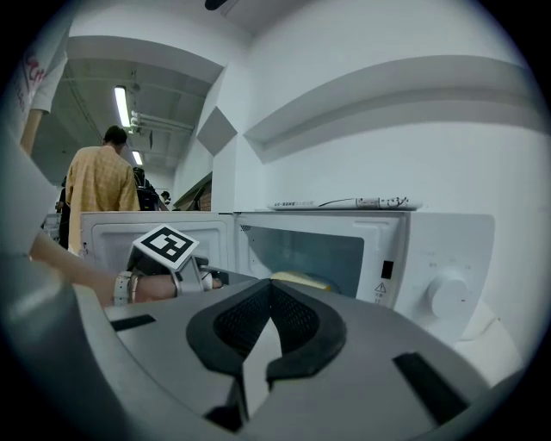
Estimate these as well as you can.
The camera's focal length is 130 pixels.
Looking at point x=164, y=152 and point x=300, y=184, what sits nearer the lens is point x=300, y=184.
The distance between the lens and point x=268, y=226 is 26 cm.
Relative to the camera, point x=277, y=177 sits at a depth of 71 cm.
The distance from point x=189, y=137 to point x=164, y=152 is 207 cm.
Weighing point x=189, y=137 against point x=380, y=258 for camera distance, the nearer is point x=380, y=258.
